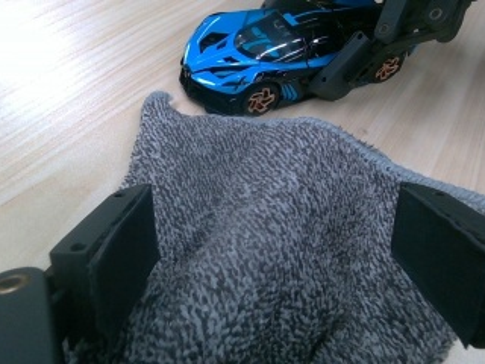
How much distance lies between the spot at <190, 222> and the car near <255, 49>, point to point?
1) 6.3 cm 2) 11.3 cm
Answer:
2) 11.3 cm
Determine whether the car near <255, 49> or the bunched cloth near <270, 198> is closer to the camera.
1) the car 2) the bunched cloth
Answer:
2) the bunched cloth
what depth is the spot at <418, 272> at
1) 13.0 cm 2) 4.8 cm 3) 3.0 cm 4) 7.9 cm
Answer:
4) 7.9 cm
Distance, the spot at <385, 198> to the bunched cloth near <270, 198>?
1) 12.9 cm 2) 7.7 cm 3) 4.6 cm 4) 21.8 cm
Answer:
3) 4.6 cm
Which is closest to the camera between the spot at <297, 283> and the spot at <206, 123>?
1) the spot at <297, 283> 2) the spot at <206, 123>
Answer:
1) the spot at <297, 283>
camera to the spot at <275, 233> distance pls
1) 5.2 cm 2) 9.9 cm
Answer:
2) 9.9 cm
